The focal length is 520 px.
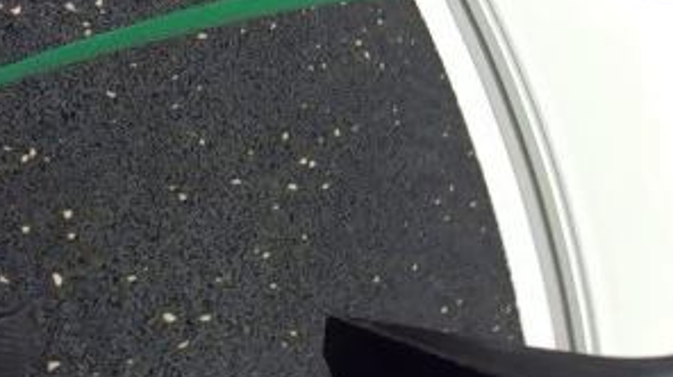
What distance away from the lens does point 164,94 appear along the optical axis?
273 millimetres

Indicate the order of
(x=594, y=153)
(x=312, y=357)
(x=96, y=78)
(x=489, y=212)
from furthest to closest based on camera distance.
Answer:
(x=594, y=153) > (x=489, y=212) > (x=312, y=357) > (x=96, y=78)

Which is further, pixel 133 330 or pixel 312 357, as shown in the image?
pixel 312 357

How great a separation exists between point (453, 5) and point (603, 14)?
165 millimetres

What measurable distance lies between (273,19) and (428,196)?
0.171 meters

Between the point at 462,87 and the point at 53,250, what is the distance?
1.304ft

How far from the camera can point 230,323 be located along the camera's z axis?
10.32 inches

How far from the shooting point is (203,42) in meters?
0.300

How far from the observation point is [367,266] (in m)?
0.332

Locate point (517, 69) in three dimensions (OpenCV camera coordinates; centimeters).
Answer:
(19.3, -11.9, 50.5)

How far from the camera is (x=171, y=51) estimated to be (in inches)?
11.19

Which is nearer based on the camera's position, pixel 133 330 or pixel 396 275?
pixel 133 330

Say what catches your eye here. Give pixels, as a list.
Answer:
- tie [205, 14]

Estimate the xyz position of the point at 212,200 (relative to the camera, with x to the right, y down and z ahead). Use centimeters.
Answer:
(-6.7, 0.7, 27.4)

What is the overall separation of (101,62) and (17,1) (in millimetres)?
62

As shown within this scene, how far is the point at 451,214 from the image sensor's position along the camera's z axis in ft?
1.317

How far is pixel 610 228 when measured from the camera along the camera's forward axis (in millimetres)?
482

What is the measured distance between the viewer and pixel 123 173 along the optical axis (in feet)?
0.807
